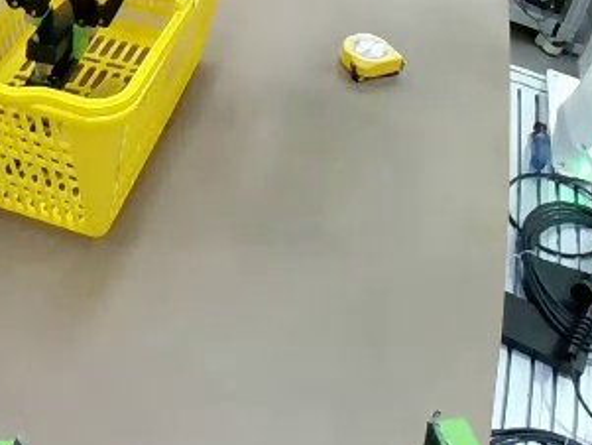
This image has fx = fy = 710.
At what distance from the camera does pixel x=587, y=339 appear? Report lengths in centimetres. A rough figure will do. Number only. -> 76
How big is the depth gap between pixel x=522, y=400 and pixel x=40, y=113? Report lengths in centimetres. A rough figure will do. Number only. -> 31
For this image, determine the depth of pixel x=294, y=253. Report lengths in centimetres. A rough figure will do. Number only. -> 62
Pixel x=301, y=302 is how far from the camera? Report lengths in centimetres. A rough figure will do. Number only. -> 59
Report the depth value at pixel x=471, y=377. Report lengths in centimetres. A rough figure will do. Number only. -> 57
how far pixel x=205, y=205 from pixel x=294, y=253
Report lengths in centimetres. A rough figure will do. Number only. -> 9
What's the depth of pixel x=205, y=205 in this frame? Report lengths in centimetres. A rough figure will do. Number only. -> 63
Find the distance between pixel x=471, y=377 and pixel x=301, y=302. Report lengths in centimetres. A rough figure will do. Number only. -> 16
